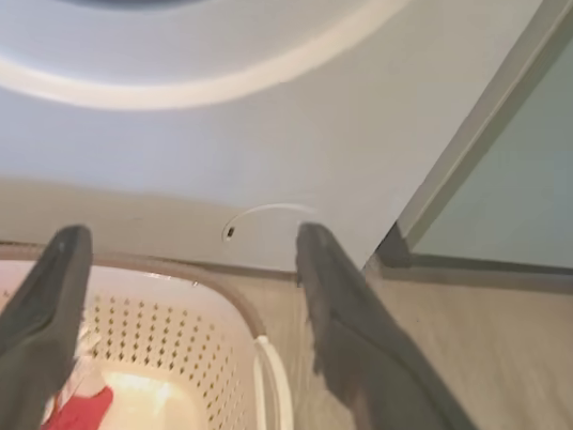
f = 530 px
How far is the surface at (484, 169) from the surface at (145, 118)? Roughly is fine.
About 30 centimetres

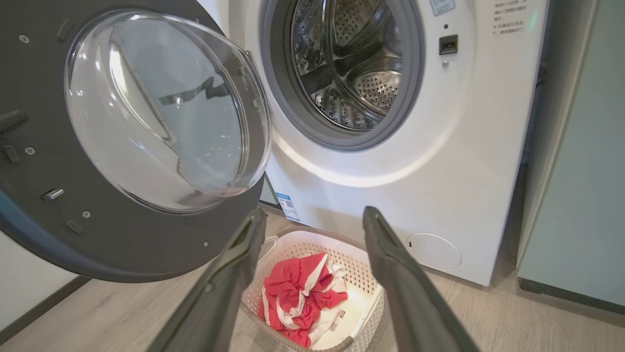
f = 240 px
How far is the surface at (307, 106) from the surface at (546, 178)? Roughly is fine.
About 46 centimetres

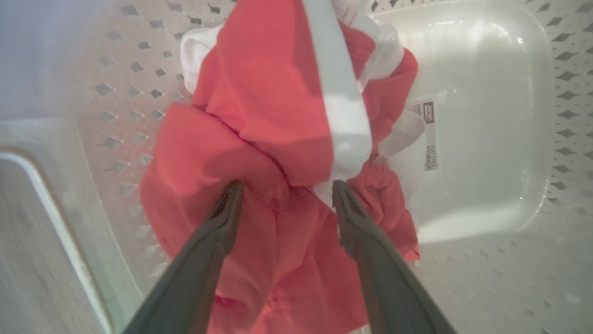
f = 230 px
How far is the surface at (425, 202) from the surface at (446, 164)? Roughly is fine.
About 4 centimetres

